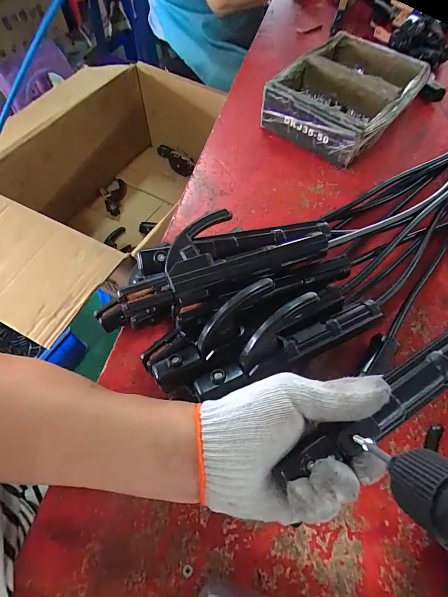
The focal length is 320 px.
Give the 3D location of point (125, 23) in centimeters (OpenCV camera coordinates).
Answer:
(-44.1, -123.7, 143.1)

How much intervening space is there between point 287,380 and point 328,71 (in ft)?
1.776

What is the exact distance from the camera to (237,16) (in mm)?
717

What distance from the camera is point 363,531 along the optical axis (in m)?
0.273

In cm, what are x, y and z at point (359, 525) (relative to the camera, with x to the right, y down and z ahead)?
(11.8, 19.6, 27.5)

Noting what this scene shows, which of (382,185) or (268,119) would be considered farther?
(268,119)

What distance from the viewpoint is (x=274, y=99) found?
0.497m

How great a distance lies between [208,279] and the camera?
0.915 ft

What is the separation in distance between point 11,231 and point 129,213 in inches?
13.19

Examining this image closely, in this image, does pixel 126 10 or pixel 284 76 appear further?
pixel 126 10

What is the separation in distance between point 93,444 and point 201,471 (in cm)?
8.0

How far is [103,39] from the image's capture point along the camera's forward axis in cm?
178.9

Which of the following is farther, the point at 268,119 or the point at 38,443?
the point at 268,119

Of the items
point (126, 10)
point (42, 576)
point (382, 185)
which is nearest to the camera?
point (42, 576)

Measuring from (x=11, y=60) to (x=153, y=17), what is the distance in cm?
62.7

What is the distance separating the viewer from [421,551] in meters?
0.267

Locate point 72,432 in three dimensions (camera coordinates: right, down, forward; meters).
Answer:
(-0.109, 0.096, 0.229)

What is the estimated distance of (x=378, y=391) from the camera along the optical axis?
21.1 centimetres

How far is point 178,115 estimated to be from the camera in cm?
86.1

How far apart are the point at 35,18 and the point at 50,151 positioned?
2.174 feet

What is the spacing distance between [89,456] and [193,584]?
137 millimetres

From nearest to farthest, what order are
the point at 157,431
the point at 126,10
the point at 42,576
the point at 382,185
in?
the point at 157,431 → the point at 42,576 → the point at 382,185 → the point at 126,10

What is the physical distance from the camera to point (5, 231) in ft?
1.721
